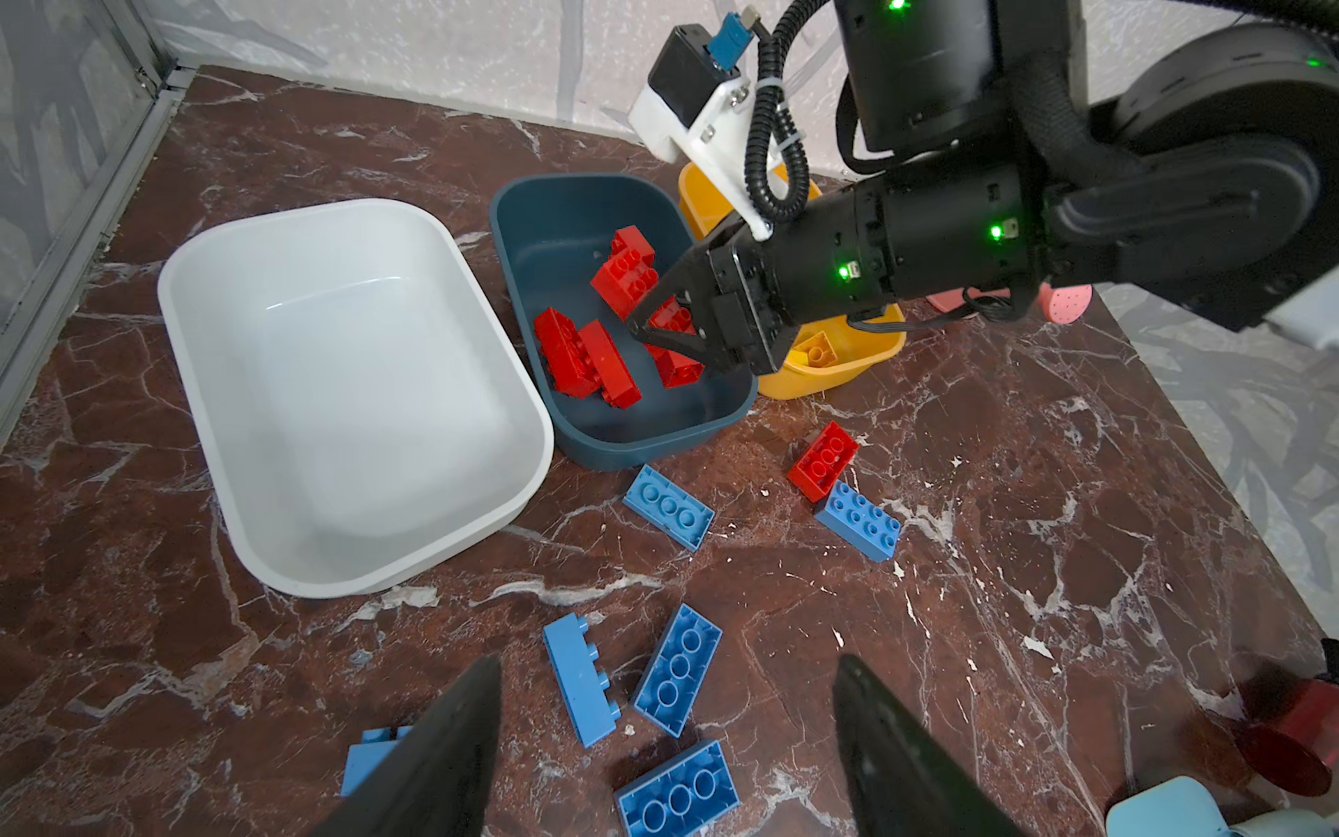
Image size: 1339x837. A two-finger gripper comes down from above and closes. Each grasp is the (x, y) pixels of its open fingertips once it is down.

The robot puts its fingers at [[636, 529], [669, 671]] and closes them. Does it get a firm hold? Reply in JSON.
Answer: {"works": false, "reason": "finger_hits_object"}

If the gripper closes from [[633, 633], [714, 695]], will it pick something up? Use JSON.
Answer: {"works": true}

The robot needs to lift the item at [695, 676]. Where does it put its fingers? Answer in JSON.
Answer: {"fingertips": [[636, 643], [706, 693]]}

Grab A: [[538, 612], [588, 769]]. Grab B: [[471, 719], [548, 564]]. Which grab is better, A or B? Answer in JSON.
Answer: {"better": "A", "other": "misses"}

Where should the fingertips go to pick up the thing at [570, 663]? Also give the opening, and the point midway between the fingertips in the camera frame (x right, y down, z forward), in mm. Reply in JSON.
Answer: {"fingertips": [[541, 697], [613, 658]], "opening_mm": 47, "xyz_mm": [-54, 149, 287]}

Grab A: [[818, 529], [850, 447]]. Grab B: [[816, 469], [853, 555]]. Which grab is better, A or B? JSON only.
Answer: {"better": "A", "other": "finger_hits_object"}

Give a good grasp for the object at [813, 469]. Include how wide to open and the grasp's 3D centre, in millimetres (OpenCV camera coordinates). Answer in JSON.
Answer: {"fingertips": [[810, 538], [855, 484]], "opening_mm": 71, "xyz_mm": [140, 73, 393]}

